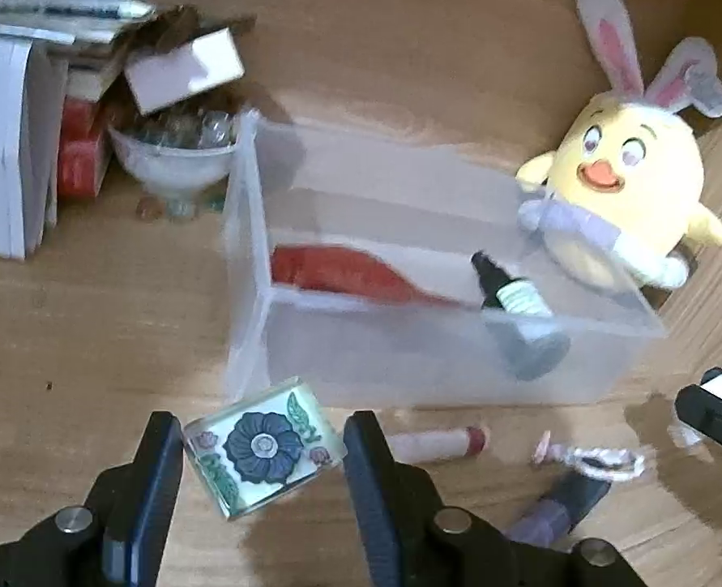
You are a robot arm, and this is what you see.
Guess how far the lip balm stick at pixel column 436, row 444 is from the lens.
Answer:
233 mm.
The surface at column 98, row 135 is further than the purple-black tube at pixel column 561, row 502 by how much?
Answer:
50 mm.
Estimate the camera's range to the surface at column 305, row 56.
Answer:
364 mm.
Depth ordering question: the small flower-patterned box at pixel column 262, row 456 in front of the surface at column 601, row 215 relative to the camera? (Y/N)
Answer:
Y.
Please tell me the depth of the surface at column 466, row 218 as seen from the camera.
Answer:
378 mm.
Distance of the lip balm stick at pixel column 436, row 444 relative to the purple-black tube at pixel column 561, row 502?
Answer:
71 mm.
